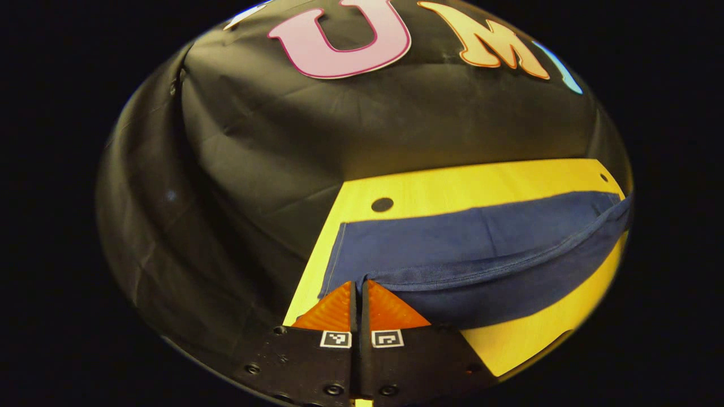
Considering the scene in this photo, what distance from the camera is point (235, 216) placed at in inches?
21.36

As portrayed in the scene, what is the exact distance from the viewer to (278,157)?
45.4cm

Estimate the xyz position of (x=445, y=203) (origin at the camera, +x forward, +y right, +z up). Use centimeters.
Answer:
(36.5, 18.4, 0.8)

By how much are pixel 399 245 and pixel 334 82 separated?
15.55 inches

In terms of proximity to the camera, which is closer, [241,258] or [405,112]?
[405,112]

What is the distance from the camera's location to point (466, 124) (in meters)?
0.319

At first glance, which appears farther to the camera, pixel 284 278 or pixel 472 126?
pixel 284 278

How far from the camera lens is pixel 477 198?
1.133 feet

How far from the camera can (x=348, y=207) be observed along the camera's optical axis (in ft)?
1.497

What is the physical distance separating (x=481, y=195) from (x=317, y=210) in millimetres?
471

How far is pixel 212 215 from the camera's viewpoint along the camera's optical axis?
0.451 m

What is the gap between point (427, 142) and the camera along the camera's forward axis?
0.382 metres

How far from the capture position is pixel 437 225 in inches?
12.05

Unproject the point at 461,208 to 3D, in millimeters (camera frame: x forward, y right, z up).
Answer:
(339, 210, -3)

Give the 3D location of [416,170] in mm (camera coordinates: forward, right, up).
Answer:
(451, 145, 109)

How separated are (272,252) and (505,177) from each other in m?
0.832

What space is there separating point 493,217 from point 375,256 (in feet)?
0.771

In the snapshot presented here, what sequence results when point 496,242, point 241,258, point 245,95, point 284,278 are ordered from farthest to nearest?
point 284,278 > point 241,258 > point 245,95 > point 496,242

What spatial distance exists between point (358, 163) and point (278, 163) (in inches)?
9.09

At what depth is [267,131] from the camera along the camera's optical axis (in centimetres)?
39.8

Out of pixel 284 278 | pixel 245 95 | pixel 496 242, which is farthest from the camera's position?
pixel 284 278

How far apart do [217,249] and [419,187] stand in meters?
0.628

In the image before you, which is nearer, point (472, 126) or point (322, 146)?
point (472, 126)
